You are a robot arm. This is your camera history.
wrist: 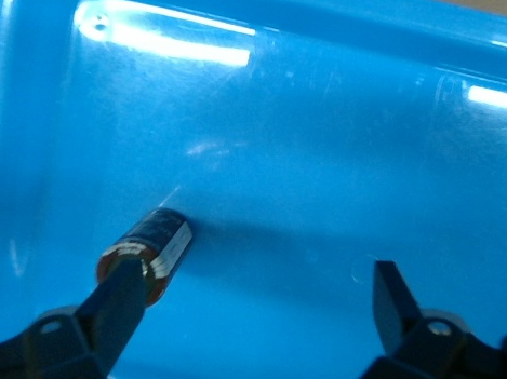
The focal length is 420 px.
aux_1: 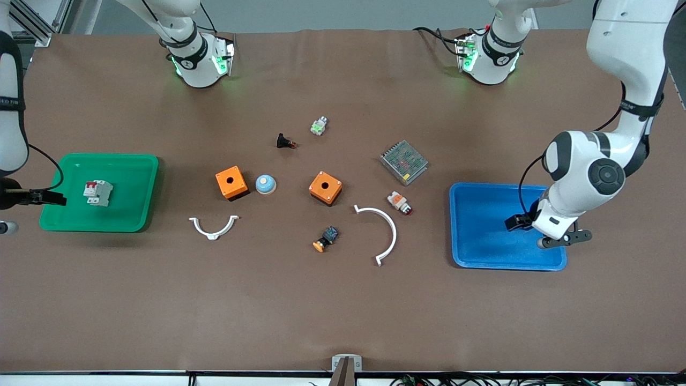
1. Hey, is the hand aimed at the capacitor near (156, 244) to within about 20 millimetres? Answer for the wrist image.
No
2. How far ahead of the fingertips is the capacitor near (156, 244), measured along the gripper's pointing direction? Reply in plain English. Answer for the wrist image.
Around 13 millimetres forward.
